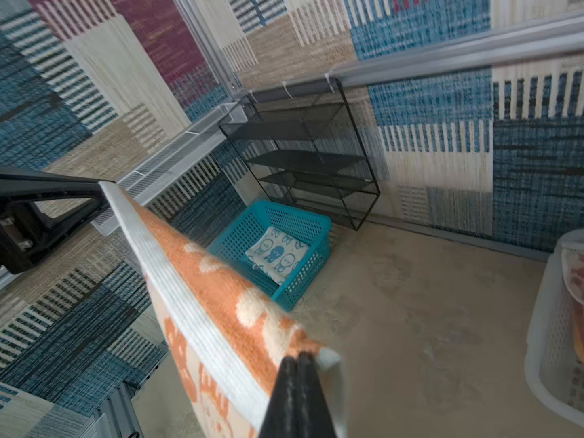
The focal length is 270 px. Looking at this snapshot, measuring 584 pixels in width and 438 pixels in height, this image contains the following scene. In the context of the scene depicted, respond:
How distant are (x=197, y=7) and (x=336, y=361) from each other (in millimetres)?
871

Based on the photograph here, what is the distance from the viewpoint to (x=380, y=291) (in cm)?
60.4

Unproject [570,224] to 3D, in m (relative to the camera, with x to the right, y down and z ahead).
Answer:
(0.492, 0.009, 0.474)

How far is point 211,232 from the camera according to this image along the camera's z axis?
871 millimetres

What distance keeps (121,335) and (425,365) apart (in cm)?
74.6

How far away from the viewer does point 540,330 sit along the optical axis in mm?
355

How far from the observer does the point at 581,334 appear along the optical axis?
37.7cm

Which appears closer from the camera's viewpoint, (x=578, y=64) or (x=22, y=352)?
(x=578, y=64)

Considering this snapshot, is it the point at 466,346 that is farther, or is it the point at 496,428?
the point at 466,346

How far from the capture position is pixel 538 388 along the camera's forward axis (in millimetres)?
310

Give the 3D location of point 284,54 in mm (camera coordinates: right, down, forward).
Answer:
(-16, -355, 629)

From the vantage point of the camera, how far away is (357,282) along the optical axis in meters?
0.65

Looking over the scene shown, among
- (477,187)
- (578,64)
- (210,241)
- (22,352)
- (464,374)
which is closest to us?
(578,64)

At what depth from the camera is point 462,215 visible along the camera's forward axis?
0.61m

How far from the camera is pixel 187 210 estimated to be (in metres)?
0.81

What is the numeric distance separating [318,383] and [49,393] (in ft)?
2.93

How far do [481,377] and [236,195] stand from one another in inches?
29.47

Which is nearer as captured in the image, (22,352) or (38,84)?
(38,84)

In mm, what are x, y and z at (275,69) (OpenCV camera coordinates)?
(-42, -347, 678)

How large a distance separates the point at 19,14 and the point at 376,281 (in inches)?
34.58

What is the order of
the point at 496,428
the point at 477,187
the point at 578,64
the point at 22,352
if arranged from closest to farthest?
the point at 578,64
the point at 496,428
the point at 477,187
the point at 22,352

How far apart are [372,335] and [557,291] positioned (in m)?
0.30

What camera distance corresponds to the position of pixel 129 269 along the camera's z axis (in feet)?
2.40
